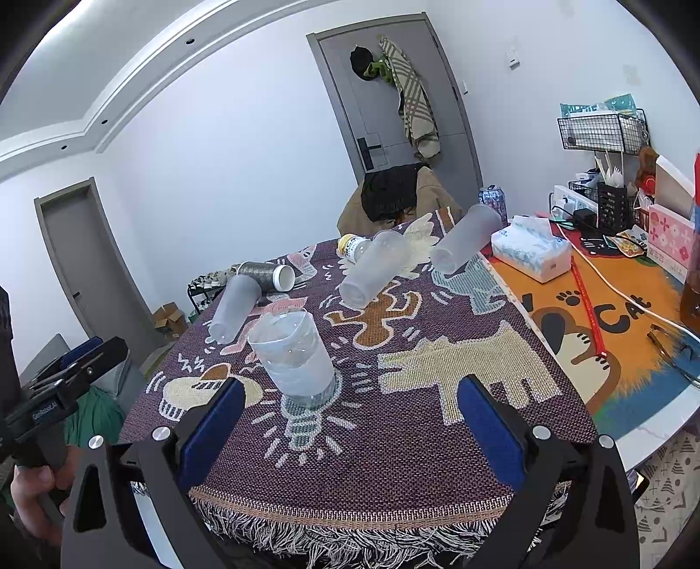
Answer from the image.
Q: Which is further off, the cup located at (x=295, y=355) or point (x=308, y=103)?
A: It's point (x=308, y=103).
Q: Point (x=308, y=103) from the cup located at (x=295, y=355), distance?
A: It's about 1.9 meters.
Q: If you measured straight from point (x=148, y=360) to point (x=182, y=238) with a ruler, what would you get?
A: Approximately 1.5 meters.
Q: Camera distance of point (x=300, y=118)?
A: Somewhere near 1.6 meters.
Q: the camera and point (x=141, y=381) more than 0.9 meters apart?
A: Yes.
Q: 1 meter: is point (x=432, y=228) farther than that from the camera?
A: No.
